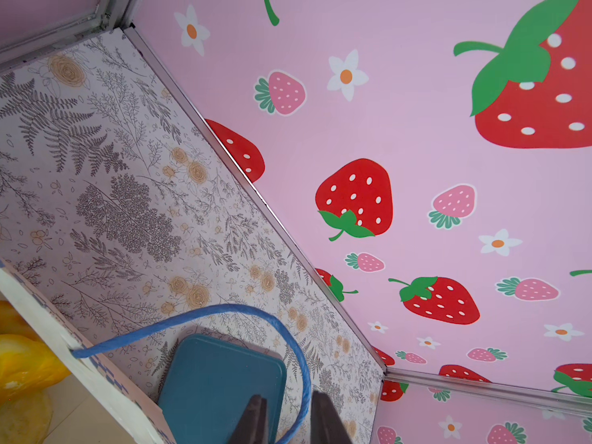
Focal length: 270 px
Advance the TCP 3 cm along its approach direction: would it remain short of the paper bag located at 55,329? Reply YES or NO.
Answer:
YES
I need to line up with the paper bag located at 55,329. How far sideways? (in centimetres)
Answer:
left: 12
